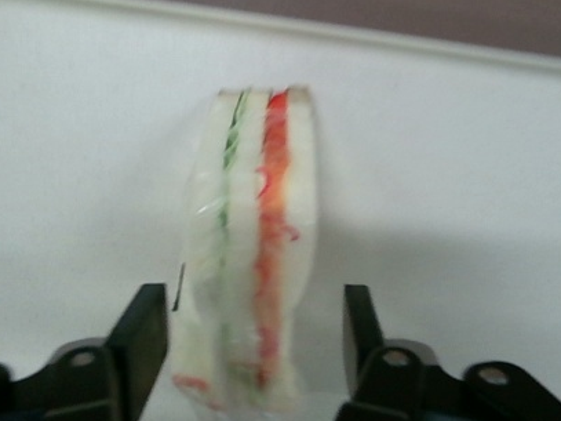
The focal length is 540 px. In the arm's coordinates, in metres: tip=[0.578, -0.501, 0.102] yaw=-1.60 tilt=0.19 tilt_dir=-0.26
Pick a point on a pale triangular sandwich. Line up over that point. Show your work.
Pale triangular sandwich: pixel (246, 261)
Where the gripper would land: (260, 278)
Offset right in the image ≈ -0.005 m
Offset up in the image ≈ 0.007 m
Image right, in the arm's axes = (cos(yaw), sin(yaw)) = (cos(-1.60), sin(-1.60)) = (-0.029, -1.000)
Image up, in the arm's axes = (-sin(yaw), cos(yaw)) = (1.000, -0.029)
Move = offset right * image right + offset up * image up = -0.005 * (-0.029, -1.000) + 0.007 * (1.000, -0.029) = (0.007, 0.005) m
Target = tip + move = (0.578, -0.501) + (0.007, 0.005) = (0.585, -0.496) m
Distance to move = sqrt(0.007^2 + 0.005^2) = 0.009 m
Lined up before the move (within 0.02 m)? 0.009 < 0.02, so yes
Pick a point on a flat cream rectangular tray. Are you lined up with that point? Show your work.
Flat cream rectangular tray: pixel (501, 213)
Where the gripper would land: (260, 278)
Offset right in the image ≈ 0.120 m
Offset up in the image ≈ 0.015 m
Image right, in the arm's axes = (cos(yaw), sin(yaw)) = (cos(-1.60), sin(-1.60)) = (-0.029, -1.000)
Image up, in the arm's axes = (-sin(yaw), cos(yaw)) = (1.000, -0.029)
Move = offset right * image right + offset up * image up = 0.120 * (-0.029, -1.000) + 0.015 * (1.000, -0.029) = (0.012, -0.120) m
Target = tip + move = (0.578, -0.501) + (0.012, -0.120) = (0.590, -0.621) m
Distance to move = sqrt(0.012^2 + (-0.120)^2) = 0.121 m
Lined up (within 0.02 m)? 0.121 >= 0.02, so no
